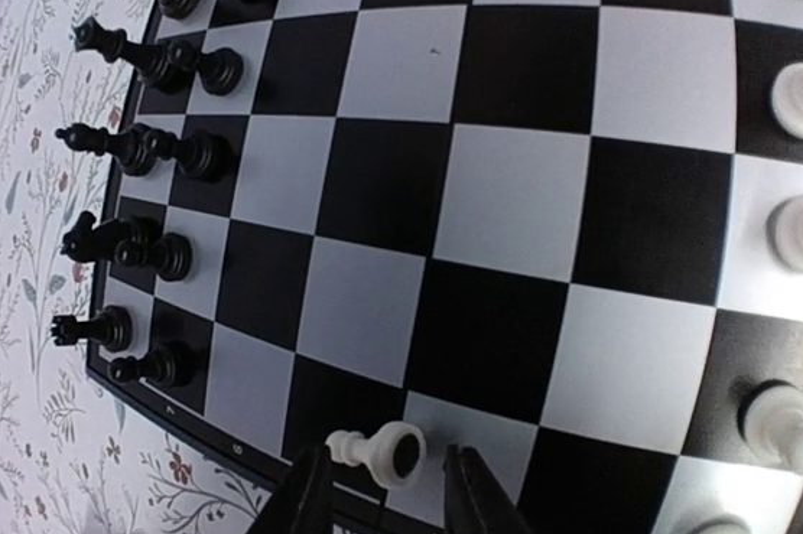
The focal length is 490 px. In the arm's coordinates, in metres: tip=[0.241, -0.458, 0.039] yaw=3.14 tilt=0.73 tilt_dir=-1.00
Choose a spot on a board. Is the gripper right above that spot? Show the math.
Board: at (483, 228)
Going straight down, the gripper lands at: (390, 466)
Offset right in the image ≈ 0.017 m
Offset up in the image ≈ 0.051 m
Image right, in the arm's axes = (cos(yaw), sin(yaw)) = (cos(3.14), sin(3.14)) = (-1.000, 0.002)
Image up, in the arm's axes = (-sin(yaw), cos(yaw)) = (-0.002, -1.000)
Move = offset right · image right + offset up · image up = 0.017 · (-1.000, 0.002) + 0.051 · (-0.002, -1.000) = (-0.017, -0.051) m
Target = tip + move = (0.241, -0.458) + (-0.017, -0.051) = (0.224, -0.509) m
Distance to move = √((-0.017)² + (-0.051)²) = 0.054 m
Lined up (within 0.02 m)? 0.054 ≥ 0.02, so no
